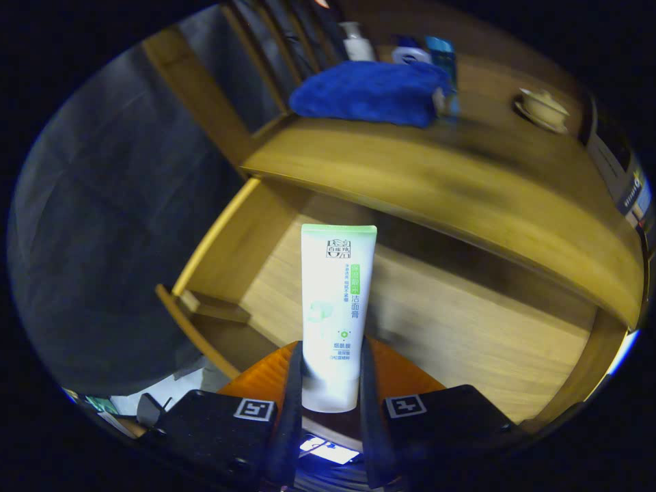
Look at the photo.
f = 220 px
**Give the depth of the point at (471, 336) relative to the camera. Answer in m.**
Close to 0.192 m.

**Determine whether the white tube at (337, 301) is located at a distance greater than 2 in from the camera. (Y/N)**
Y.

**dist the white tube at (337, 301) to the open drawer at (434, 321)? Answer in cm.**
That's roughly 16.6 cm.

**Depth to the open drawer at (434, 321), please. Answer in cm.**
Roughly 21.4 cm.

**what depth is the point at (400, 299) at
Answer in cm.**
Depth: 23.6 cm.

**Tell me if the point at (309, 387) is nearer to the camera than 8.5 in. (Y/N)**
Y.

